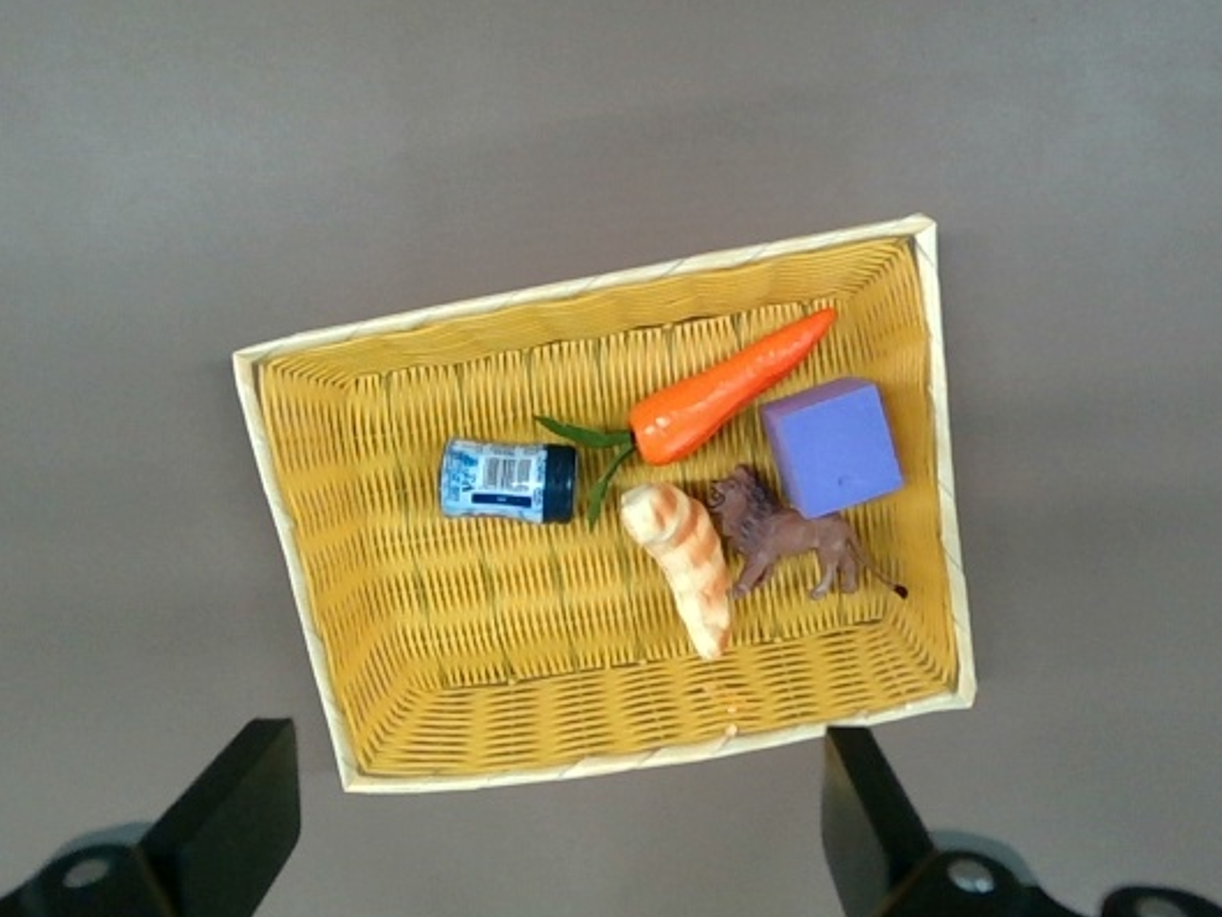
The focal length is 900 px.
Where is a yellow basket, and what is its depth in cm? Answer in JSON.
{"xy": [493, 652], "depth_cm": 58.6}
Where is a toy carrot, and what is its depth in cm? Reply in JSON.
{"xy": [677, 416], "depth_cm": 52.4}
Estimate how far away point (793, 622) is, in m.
0.581
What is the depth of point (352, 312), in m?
0.551
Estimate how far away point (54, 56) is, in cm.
52.4
